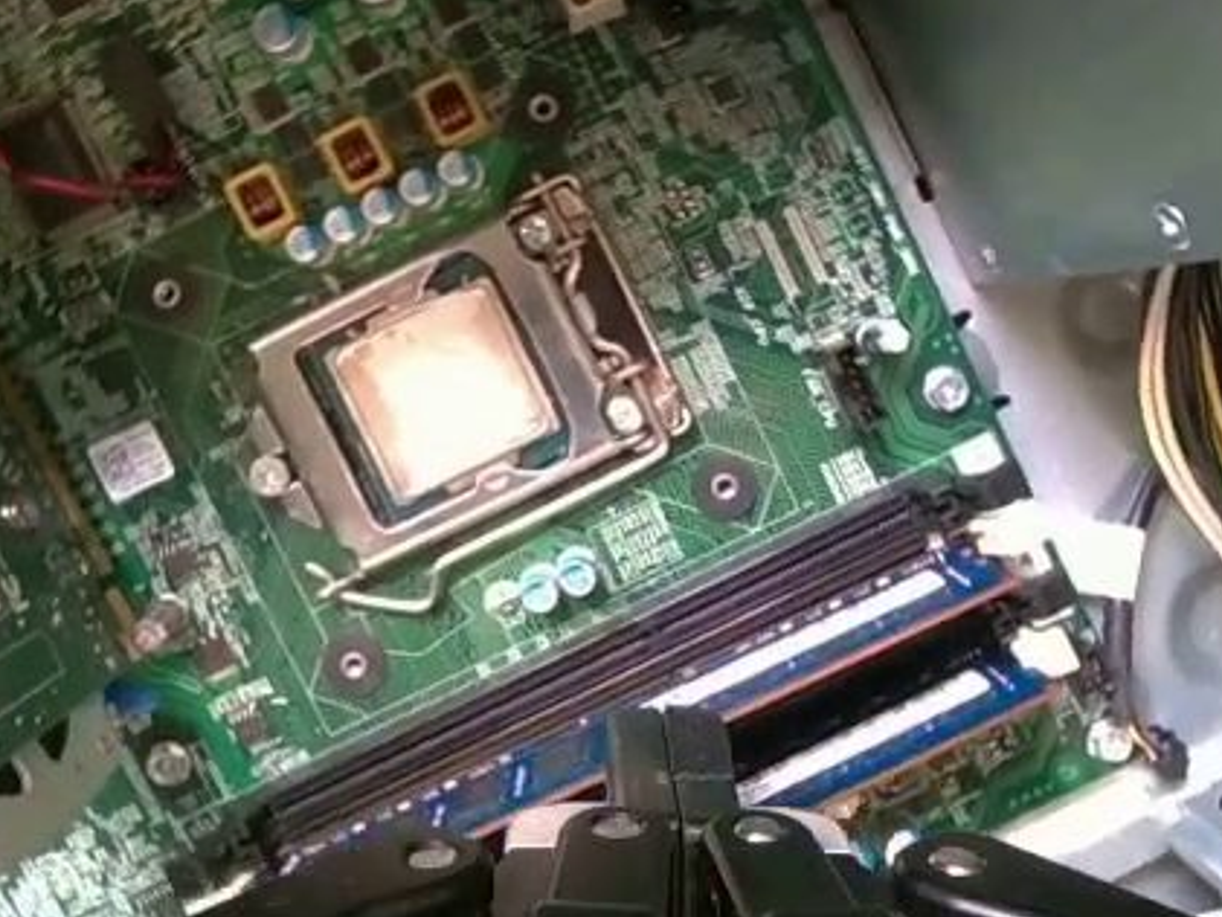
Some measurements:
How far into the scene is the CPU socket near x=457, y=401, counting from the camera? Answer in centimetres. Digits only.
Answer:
20.1
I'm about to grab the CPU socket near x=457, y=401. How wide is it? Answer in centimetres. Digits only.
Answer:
5.1
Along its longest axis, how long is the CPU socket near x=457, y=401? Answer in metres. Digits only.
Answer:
0.072
